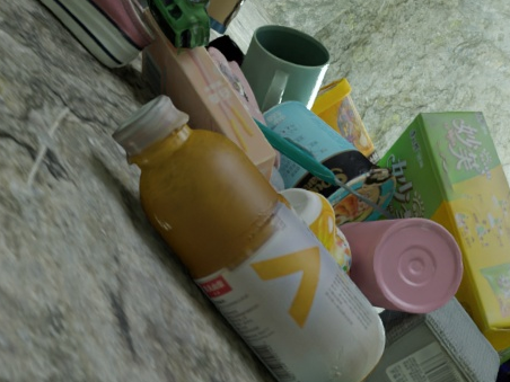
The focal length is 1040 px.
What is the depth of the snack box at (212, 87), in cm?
77.8
